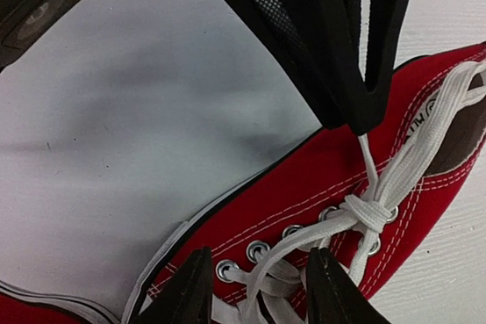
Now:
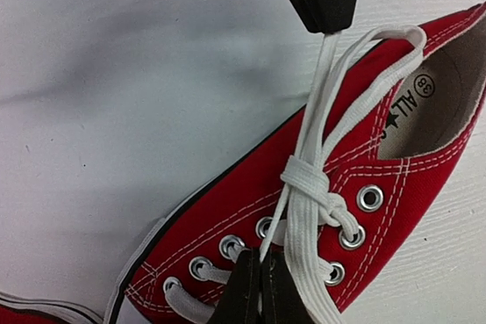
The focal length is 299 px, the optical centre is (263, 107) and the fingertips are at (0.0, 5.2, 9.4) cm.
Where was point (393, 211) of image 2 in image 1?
[406, 223]
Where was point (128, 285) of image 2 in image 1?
[151, 285]
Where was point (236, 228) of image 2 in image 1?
[263, 234]
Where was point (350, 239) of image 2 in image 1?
[370, 246]
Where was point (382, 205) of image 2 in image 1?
[396, 217]
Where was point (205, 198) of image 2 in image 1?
[233, 206]
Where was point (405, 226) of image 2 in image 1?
[415, 238]
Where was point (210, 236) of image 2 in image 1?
[238, 241]
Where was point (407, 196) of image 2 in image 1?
[419, 211]
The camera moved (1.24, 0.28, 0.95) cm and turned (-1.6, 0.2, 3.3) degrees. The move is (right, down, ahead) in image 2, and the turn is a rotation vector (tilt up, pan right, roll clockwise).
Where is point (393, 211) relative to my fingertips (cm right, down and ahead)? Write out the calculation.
Same point in image 1: (406, 223)
Lens distortion: too large to triangulate
Estimated depth: about 9.6 cm
Right of the camera: about 4.7 cm
Down from the camera: about 3.7 cm
From the fingertips = (right, down, depth) - fingertips = (4.7, 3.7, 9.6) - (0.0, 5.2, 9.4) = (4.7, -1.5, 0.2) cm
Is that point where the fingertips would close? maybe
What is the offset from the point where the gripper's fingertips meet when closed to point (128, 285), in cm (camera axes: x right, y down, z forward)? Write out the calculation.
Same point in image 1: (151, 285)
Lens distortion: too large to triangulate
Estimated depth: about 10.5 cm
Right of the camera: about -5.9 cm
Down from the camera: about 7.7 cm
From the fingertips = (right, down, depth) - fingertips = (-5.9, 7.7, 10.5) - (0.0, 5.2, 9.4) = (-5.9, 2.5, 1.1) cm
Is that point where the fingertips would close? no
